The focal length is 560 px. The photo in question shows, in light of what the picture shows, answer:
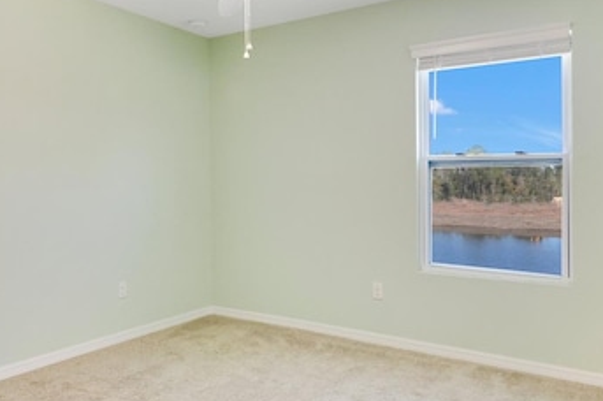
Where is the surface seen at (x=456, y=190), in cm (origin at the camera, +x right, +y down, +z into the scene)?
(103, -7, 399)

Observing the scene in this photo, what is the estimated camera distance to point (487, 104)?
3.86 metres

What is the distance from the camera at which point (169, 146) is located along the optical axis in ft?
14.8

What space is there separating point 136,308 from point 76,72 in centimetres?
182

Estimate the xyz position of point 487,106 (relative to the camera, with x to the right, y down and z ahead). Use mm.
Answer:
(1200, -622, 3860)

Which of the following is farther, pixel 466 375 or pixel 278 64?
pixel 278 64

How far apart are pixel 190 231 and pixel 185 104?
3.58ft

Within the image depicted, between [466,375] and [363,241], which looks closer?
[466,375]

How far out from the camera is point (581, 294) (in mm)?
3532

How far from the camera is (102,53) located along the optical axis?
12.7ft

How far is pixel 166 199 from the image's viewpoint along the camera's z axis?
4.50 meters

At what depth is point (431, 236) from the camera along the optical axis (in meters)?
4.08

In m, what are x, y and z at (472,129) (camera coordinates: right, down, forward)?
(1.11, -0.48, 3.91)

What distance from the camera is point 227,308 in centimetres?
494

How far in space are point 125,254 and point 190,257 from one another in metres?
0.75

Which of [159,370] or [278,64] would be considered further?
[278,64]

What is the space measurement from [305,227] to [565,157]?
1.87 metres

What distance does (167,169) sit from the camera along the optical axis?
451cm

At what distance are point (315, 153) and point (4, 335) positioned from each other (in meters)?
2.56

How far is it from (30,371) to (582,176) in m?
3.55

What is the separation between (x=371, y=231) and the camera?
13.9 feet
